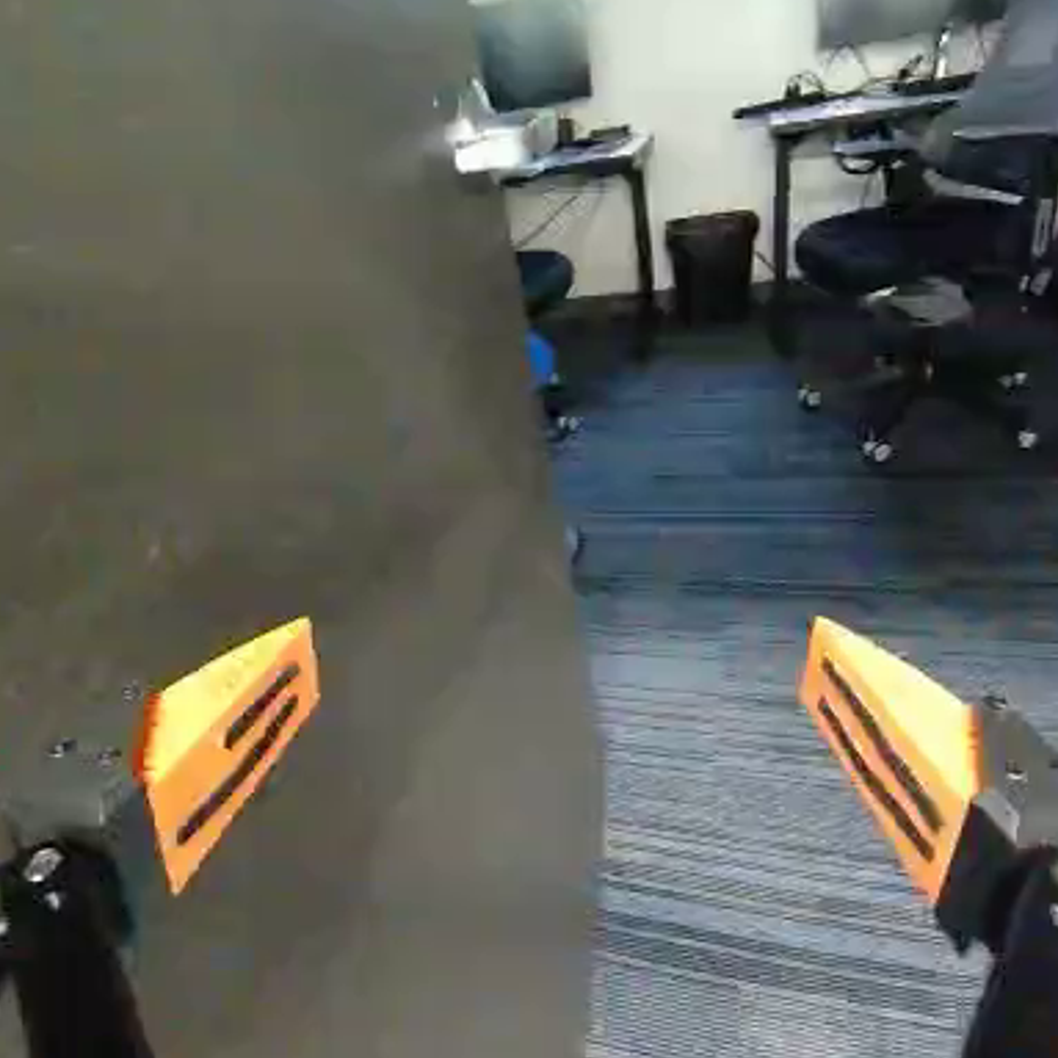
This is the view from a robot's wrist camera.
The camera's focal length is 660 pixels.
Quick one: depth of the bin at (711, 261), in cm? 265.5 cm.
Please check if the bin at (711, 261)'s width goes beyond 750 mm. No.
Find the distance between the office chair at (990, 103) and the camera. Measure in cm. 156.5 cm.
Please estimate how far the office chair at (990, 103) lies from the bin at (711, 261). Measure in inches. 45.7 in.
